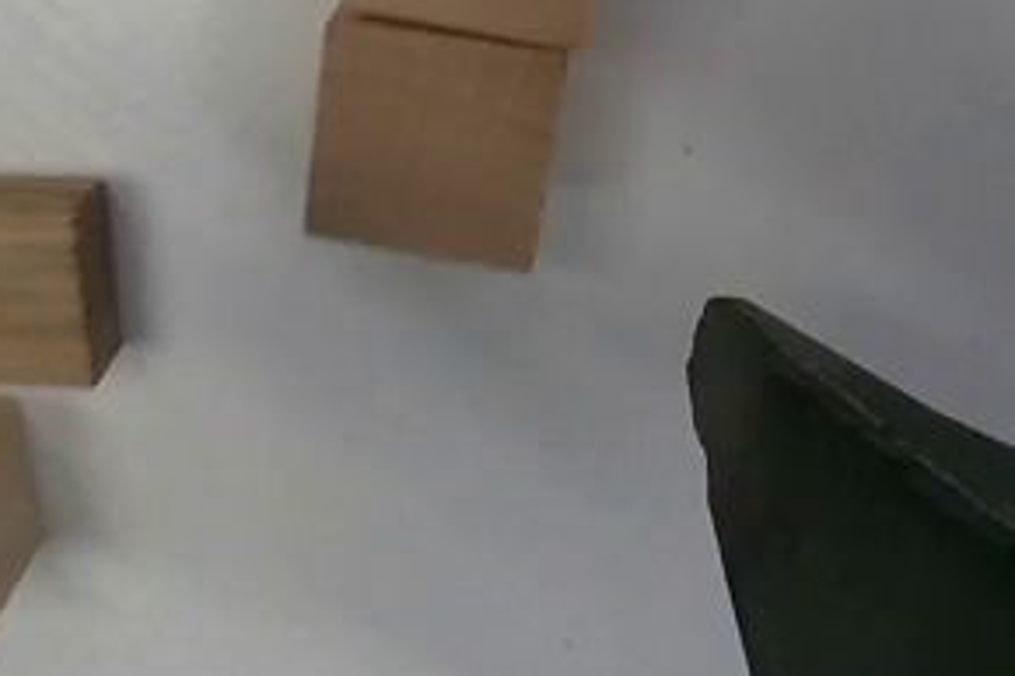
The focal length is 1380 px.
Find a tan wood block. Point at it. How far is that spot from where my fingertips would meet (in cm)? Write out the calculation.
Where the fingertips would meet: pixel (294, 325), depth: about 14.9 cm
Tan wood block: pixel (435, 124), depth: about 17.0 cm
Ahead = object depth - fingertip depth = 17.0 - 14.9 = 2.1 cm
Right of the fingertips: about 1.7 cm
Down from the fingertips: about -2.2 cm
Total distance = sqrt(ahead^2 + right^2 + down^2) = sqrt(2.1^2 + 1.7^2 + (-2.2)^2) = 3.5 cm
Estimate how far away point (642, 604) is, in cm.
22.5
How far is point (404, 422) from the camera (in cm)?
22.1
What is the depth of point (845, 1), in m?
0.19
